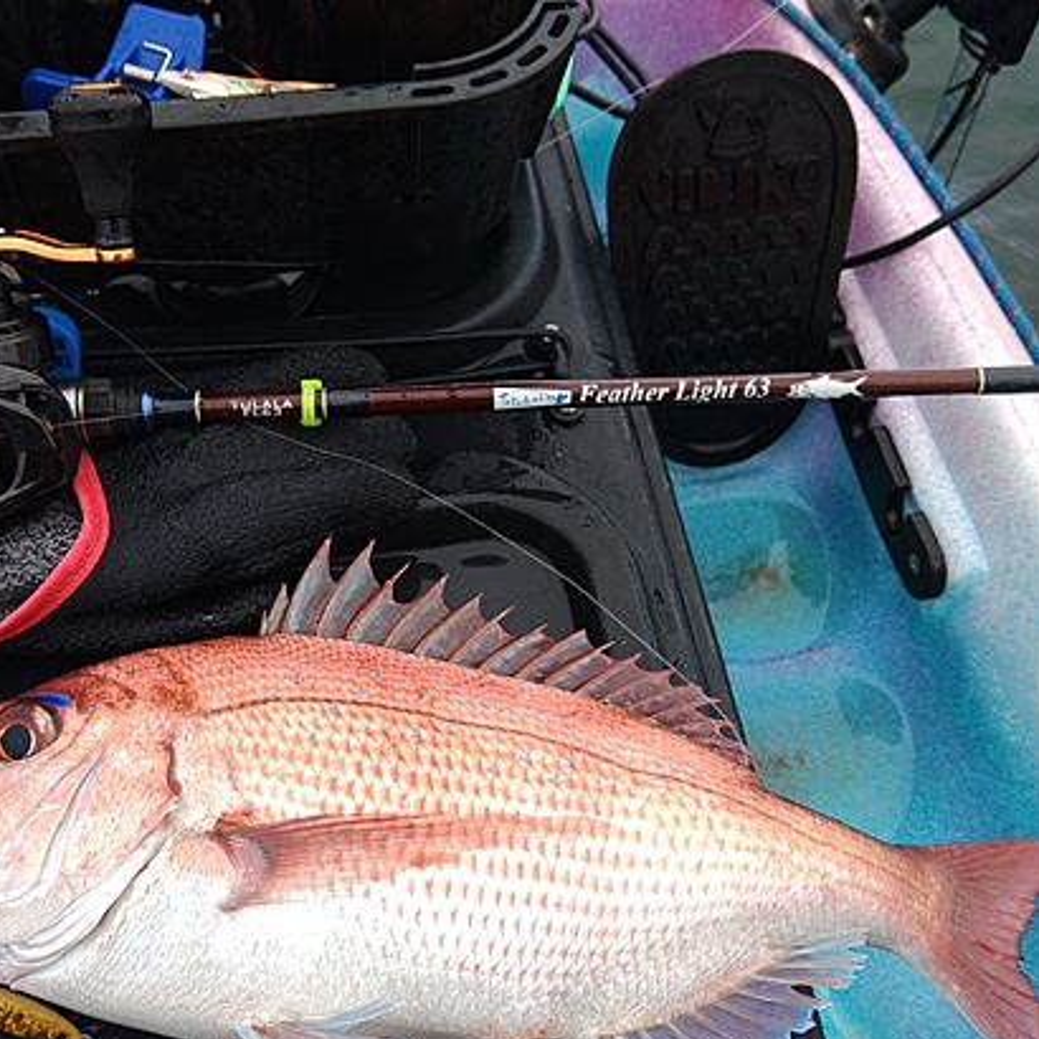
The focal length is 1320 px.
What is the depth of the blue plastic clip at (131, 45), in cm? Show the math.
Opposite edges: (24, 77), (203, 61)
True size ≈ 8.4 cm
Size in the image = √((203 − 24)² + (77 − 61)²) = 180 px
Distance from the camera = focal length × true size / size in the image = 1320 × 8.4 / 180 = 61.6 cm
